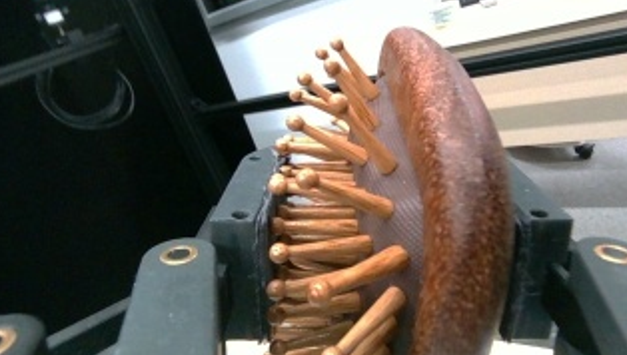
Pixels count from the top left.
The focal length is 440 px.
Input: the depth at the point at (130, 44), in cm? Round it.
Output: 137 cm.
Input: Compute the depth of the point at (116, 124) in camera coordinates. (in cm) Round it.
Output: 138 cm.
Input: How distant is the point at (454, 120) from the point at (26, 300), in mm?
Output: 1441 mm.
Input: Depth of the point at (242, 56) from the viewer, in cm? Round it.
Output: 156 cm.
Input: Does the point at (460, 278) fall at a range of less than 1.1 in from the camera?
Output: No.
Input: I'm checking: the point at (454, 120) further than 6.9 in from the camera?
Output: No.
